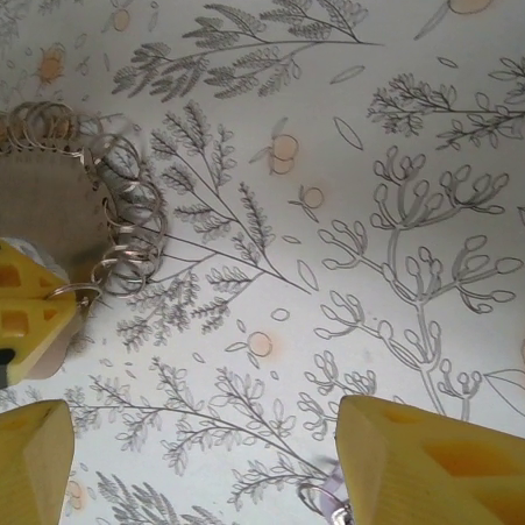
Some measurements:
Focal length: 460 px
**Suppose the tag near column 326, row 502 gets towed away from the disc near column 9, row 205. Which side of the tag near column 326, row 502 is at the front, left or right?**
right

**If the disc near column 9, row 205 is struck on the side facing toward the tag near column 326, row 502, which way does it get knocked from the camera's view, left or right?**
left

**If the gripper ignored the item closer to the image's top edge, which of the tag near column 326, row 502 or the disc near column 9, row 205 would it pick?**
the tag

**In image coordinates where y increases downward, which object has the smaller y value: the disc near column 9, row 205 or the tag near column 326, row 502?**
the disc

